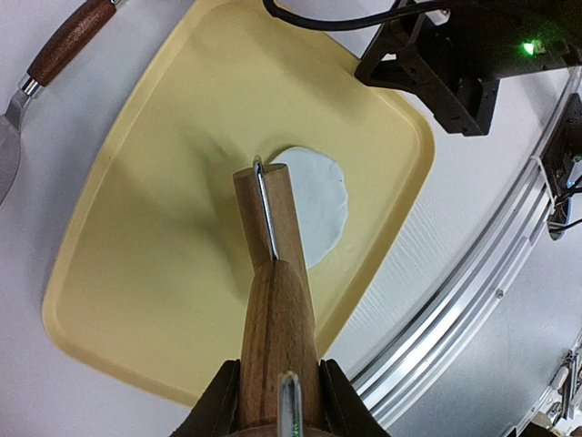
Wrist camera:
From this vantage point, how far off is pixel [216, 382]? ~0.071 metres.
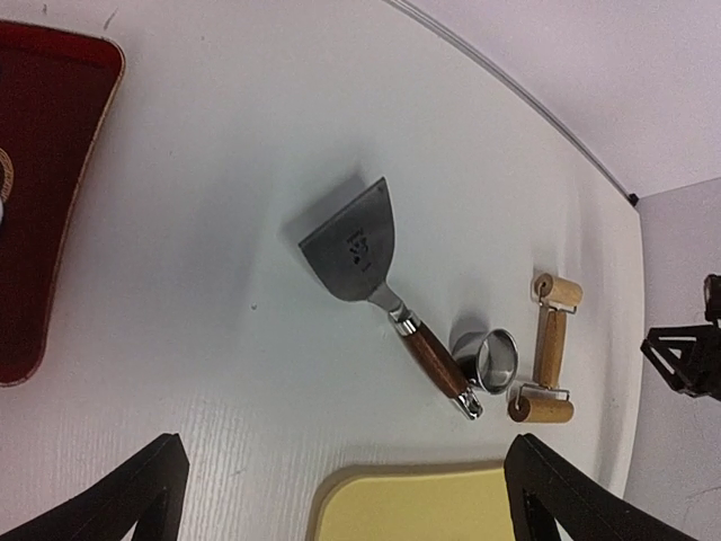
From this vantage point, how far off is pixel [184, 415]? ~0.222 metres.
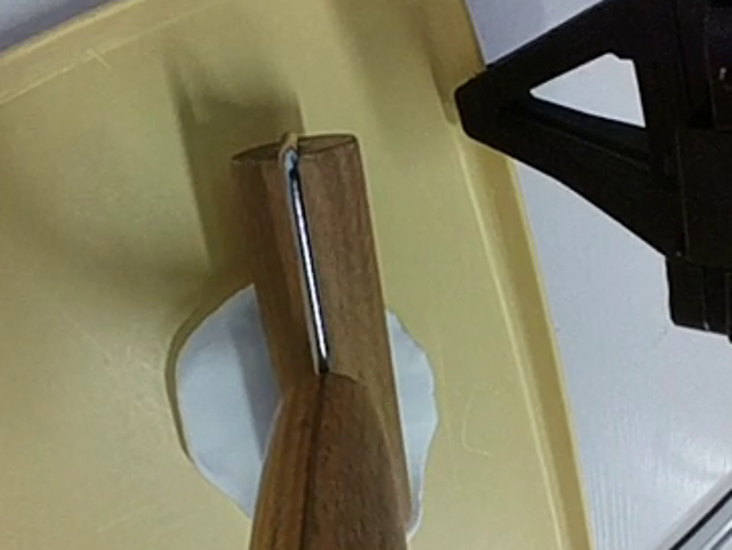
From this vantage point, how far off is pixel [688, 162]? ~0.111 metres.
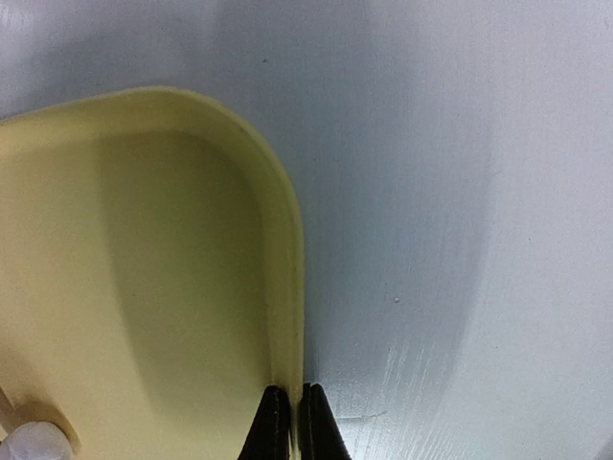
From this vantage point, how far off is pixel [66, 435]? ~0.107 metres.
